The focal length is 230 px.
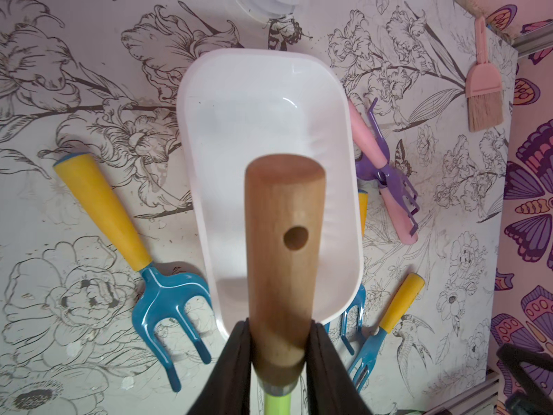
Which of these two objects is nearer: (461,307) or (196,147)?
(196,147)

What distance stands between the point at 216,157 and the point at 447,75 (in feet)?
1.401

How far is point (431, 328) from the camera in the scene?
0.432m

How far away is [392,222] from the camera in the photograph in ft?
1.199

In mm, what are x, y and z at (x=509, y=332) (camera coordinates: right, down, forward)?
(541, 270, 533)

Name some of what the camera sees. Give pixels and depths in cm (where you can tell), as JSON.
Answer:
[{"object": "storage box", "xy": [265, 107], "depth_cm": 25.9}, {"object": "wooden handle", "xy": [283, 233]}]

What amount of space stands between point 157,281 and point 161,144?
122 mm

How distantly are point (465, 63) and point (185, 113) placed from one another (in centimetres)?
51.6

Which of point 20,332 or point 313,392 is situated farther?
point 20,332

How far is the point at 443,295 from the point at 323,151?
1.267 feet

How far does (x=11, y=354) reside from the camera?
0.192m

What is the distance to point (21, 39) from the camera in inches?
7.06

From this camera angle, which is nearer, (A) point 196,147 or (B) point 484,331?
(A) point 196,147

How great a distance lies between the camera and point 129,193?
217 mm

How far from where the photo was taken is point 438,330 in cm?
44.2

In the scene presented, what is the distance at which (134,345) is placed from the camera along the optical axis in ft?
0.748

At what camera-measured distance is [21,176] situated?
7.31 inches

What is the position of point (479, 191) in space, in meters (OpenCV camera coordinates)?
(0.413, -0.032, 0.465)
